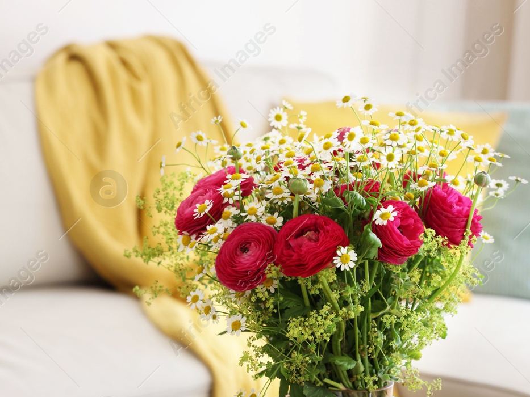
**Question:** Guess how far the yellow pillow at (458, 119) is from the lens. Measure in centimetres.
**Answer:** 275.6

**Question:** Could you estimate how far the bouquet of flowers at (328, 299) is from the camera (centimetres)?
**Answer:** 147.0

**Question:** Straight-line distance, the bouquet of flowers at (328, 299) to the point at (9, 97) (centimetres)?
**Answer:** 115.3

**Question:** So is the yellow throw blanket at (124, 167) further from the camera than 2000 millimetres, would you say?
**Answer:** yes

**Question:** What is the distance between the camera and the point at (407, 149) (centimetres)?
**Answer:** 149.7

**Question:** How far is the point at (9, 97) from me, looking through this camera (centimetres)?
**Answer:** 236.0

